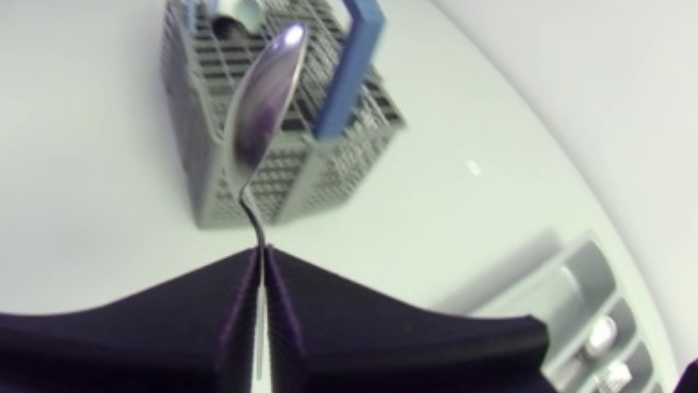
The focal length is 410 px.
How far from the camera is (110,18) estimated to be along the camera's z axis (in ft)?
1.339

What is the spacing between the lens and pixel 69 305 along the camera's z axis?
0.782ft

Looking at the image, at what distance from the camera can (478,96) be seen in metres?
0.625

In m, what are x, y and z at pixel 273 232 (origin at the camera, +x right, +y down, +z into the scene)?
(-0.064, 0.031, 0.346)

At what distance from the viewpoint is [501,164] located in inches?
21.36

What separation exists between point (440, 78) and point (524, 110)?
18.5 centimetres

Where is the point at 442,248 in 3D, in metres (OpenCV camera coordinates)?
(0.097, 0.054, 0.414)

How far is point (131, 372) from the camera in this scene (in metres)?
0.038

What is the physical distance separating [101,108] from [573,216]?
63.2 cm

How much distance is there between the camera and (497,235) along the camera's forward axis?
460 mm

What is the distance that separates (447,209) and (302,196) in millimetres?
203

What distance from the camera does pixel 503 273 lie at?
429 millimetres

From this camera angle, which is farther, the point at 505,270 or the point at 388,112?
the point at 505,270

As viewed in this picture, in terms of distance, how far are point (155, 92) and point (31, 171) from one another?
156mm

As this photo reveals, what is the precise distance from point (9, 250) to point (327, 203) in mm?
273

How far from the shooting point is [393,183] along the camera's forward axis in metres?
0.437

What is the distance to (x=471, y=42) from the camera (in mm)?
745

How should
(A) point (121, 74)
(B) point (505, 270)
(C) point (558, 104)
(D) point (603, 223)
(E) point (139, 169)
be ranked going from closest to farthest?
(E) point (139, 169)
(A) point (121, 74)
(B) point (505, 270)
(D) point (603, 223)
(C) point (558, 104)

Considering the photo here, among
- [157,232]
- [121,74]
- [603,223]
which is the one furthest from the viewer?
[603,223]

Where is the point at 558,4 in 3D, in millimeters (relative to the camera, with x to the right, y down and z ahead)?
(384, -312, 588)

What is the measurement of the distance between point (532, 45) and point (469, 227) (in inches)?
16.57

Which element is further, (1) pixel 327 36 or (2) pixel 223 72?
(1) pixel 327 36
